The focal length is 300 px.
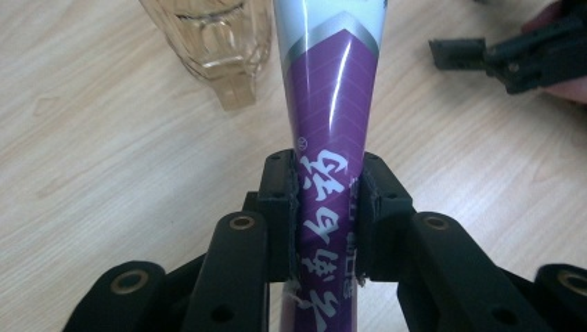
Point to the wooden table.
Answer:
(104, 159)

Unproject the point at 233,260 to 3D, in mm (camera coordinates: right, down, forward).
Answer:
(-12, 19, 61)

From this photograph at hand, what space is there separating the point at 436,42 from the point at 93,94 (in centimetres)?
26.1

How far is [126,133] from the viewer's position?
0.223 meters

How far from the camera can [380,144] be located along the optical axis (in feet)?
0.747

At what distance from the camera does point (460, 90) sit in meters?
0.239

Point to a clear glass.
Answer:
(213, 42)

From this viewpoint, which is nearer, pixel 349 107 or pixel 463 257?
pixel 463 257

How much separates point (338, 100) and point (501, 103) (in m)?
0.221

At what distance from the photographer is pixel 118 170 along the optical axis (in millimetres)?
217

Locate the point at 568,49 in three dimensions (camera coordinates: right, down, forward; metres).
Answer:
(0.154, -0.066, 0.168)

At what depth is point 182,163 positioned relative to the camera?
0.721ft

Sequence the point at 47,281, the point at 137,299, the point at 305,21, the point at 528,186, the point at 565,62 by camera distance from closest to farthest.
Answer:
the point at 137,299 < the point at 305,21 < the point at 565,62 < the point at 47,281 < the point at 528,186

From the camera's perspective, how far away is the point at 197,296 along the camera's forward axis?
0.171ft

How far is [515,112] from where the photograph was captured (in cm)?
23.6

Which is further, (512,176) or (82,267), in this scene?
(512,176)

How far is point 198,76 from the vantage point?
225mm

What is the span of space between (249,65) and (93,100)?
0.477 ft

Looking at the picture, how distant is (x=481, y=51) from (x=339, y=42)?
0.173m
